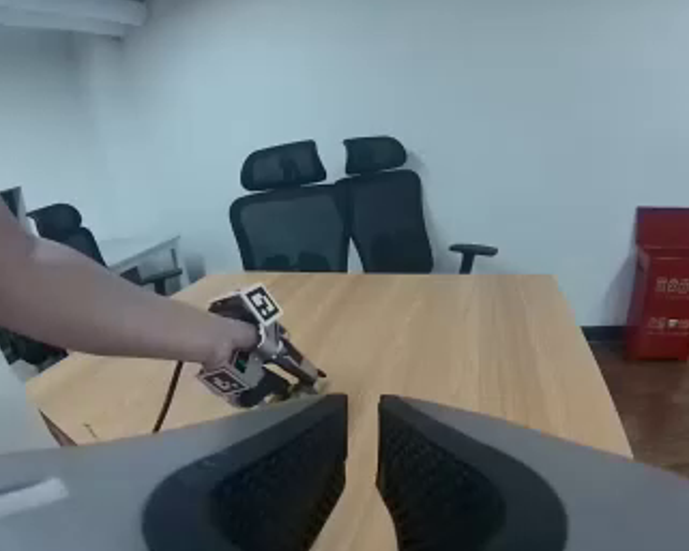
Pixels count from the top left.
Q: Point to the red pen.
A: red pen not visible
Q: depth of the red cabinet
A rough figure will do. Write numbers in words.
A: one hundred ten centimetres
